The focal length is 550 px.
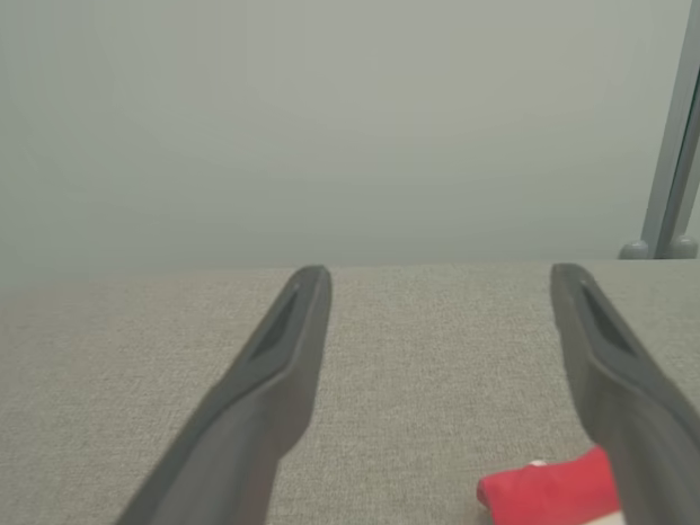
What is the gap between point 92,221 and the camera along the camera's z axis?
0.715 meters

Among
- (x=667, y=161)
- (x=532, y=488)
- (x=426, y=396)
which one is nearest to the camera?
(x=532, y=488)

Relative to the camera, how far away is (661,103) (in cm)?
61.3

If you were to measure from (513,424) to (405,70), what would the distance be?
456 mm

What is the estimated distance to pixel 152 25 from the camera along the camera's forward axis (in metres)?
0.602

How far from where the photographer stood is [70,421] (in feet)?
0.996

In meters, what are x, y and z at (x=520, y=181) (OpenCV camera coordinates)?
(0.213, -0.102, 0.670)

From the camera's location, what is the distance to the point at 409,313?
1.202 feet

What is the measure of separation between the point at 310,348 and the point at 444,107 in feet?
1.916

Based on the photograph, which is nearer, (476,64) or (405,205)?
(476,64)

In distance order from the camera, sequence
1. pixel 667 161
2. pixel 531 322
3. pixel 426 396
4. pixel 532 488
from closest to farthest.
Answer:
pixel 532 488
pixel 426 396
pixel 531 322
pixel 667 161

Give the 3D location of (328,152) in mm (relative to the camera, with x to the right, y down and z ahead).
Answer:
(-24, -130, 662)

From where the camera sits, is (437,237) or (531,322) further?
(437,237)

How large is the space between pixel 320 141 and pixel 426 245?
189 millimetres

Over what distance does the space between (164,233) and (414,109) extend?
1.115 feet

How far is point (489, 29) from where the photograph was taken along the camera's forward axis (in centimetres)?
58.5

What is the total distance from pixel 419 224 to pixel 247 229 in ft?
0.700

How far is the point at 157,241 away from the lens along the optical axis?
0.725 meters

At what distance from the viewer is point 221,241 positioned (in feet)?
2.369

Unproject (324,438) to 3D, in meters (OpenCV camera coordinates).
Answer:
(-0.011, 0.083, 0.270)

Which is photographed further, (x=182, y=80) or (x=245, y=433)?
(x=182, y=80)

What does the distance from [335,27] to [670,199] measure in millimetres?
486

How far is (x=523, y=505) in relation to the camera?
0.195m
